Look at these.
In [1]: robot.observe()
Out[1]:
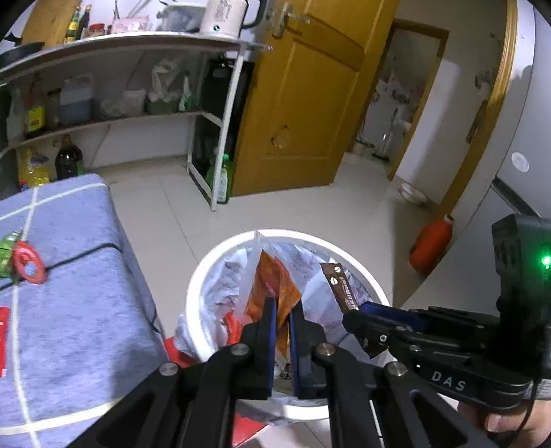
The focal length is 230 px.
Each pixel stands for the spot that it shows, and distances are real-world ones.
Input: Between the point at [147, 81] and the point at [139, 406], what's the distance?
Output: 48.7 inches
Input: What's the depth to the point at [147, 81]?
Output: 32.8 inches
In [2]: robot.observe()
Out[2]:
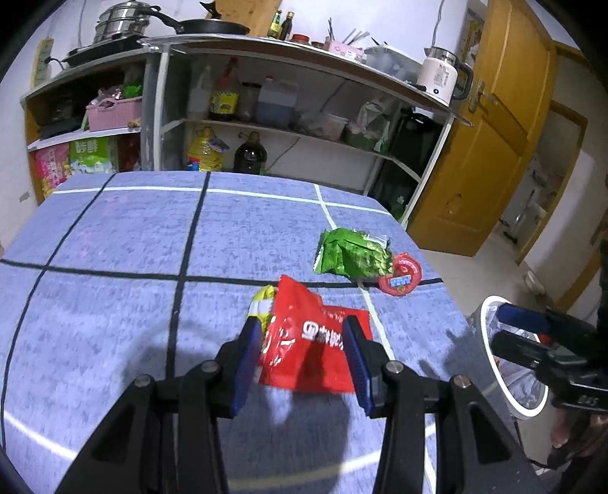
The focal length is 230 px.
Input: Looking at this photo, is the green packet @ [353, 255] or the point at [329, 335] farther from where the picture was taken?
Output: The green packet @ [353, 255]
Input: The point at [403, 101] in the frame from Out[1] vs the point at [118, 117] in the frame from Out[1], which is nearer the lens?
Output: The point at [118, 117] in the frame from Out[1]
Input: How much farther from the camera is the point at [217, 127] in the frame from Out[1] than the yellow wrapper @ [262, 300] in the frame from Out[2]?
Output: 30.9 inches
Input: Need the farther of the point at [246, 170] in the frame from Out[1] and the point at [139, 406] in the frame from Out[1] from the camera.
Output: The point at [246, 170] in the frame from Out[1]
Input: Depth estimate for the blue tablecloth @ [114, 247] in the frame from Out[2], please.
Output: 6.9 inches
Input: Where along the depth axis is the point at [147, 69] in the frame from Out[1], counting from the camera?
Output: 31.2 inches
